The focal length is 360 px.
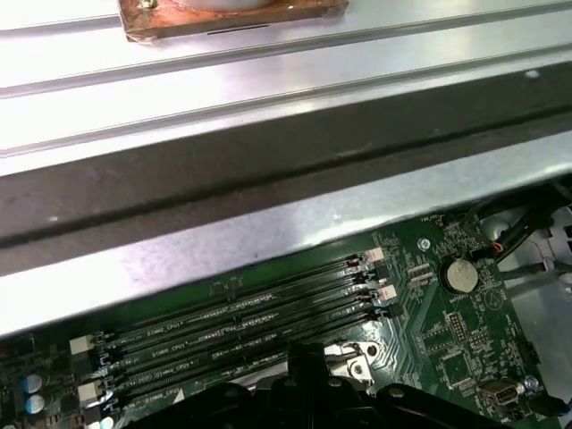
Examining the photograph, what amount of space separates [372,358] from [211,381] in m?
0.087

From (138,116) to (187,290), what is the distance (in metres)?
0.115

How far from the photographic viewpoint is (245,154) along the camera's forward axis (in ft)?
0.155

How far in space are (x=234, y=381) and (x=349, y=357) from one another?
61 millimetres

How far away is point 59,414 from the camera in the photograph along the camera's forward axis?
16.6cm

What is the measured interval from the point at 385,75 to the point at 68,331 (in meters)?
0.255

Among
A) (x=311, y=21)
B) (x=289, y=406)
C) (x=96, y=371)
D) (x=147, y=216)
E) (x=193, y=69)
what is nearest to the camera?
(x=147, y=216)

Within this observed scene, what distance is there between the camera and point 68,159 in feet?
0.675

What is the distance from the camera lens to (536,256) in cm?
24.5

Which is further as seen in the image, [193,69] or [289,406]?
[193,69]

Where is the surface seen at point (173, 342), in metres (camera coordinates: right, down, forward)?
(-0.056, 0.063, 0.179)

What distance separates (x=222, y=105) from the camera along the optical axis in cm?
23.2

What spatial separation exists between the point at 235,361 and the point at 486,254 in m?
0.160

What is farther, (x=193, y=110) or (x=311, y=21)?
(x=311, y=21)

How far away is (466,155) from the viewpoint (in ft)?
0.180

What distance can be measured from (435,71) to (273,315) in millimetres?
214

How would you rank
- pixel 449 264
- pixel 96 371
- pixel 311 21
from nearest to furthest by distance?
pixel 96 371, pixel 449 264, pixel 311 21

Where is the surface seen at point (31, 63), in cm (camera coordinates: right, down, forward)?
(-15.7, -9.7, 21.7)

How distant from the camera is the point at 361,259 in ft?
0.636

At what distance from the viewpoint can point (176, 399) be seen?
6.90 inches

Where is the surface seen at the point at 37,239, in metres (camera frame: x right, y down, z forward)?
(-0.030, 0.002, 0.042)

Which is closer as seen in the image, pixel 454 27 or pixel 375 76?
pixel 375 76

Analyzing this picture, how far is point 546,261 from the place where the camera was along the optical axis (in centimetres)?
23.9
